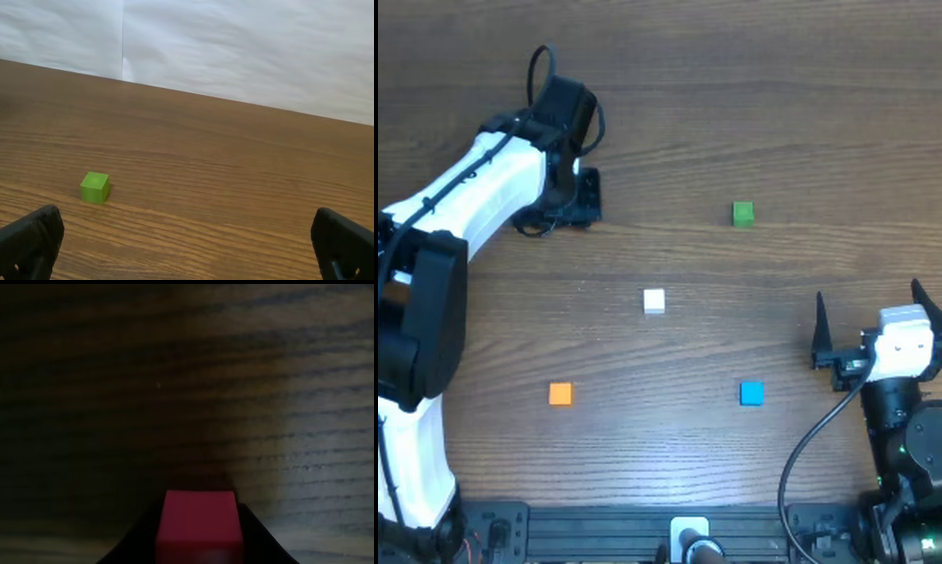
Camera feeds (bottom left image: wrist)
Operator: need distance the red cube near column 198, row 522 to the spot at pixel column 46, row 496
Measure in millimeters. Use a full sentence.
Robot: distance from the red cube near column 198, row 522 to the spot at pixel column 46, row 496 is roughly 63 mm
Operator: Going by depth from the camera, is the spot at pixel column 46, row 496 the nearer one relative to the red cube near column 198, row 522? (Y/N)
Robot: N
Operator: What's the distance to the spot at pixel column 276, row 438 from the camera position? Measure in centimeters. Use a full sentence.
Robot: Seen from the camera, the spot at pixel column 276, row 438 lies at a depth of 9.4 cm.
